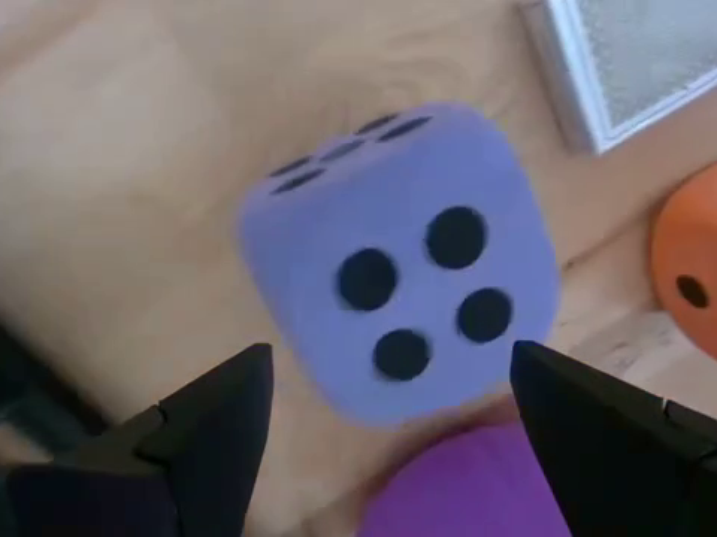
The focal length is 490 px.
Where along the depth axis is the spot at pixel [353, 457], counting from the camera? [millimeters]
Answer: about 245mm
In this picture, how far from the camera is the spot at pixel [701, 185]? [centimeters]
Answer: about 20.6cm
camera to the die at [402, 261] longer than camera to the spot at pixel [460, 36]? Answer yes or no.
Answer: no
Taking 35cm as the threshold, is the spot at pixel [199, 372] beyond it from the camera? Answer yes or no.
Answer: no
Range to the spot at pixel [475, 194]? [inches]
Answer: about 4.6in
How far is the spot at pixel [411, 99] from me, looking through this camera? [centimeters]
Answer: about 18.4cm
